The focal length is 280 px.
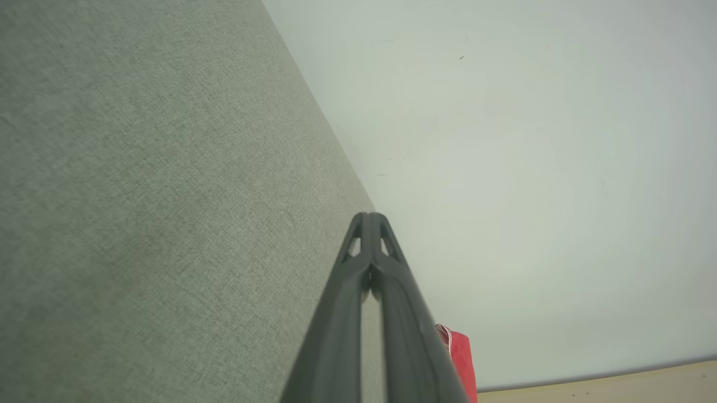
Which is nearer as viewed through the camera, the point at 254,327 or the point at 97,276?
the point at 97,276

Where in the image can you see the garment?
(462,358)

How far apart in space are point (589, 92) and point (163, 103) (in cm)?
70.8

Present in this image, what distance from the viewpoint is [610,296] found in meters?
0.813

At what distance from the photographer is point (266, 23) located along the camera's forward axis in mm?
344

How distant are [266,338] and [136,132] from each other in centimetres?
15.2

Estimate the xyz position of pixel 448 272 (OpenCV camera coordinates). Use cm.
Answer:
(28.2, 25.7, 85.3)

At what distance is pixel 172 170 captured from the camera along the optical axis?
0.526ft

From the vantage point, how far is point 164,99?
169 millimetres

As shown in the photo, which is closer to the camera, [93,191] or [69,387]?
[69,387]

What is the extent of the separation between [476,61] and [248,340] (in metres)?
0.593

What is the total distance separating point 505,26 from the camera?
50.2cm

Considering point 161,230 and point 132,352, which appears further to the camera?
point 161,230

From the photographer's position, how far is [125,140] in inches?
5.57

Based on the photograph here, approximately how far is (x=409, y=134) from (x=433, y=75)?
0.134 m

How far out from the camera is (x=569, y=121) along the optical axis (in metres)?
0.573

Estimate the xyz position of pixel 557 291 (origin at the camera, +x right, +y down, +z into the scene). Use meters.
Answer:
(0.606, 0.313, 0.817)

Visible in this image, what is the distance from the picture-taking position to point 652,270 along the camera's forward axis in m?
0.751
